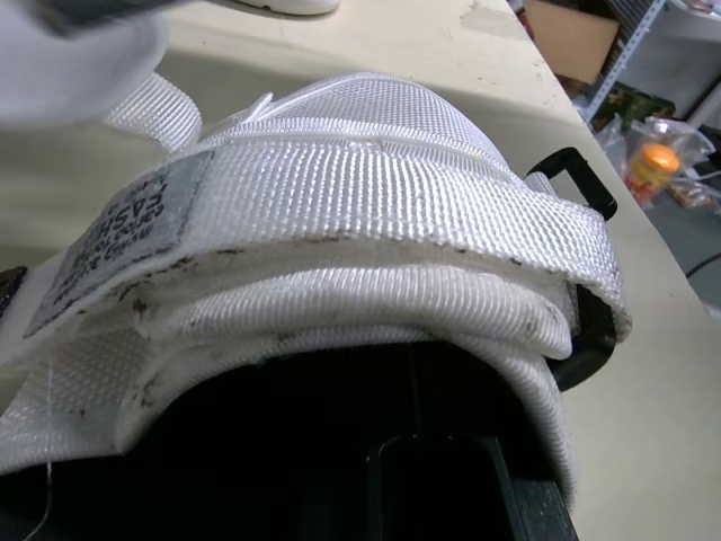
- the spot at pixel (8, 192)/the spot at pixel (361, 173) closer to camera: the spot at pixel (361, 173)
- lens-to-spot at pixel (353, 158) distance: 0.063 m
- lens-to-spot at pixel (330, 122) distance: 0.077 m
- sensor-to-spot at pixel (450, 179) distance: 0.063 m
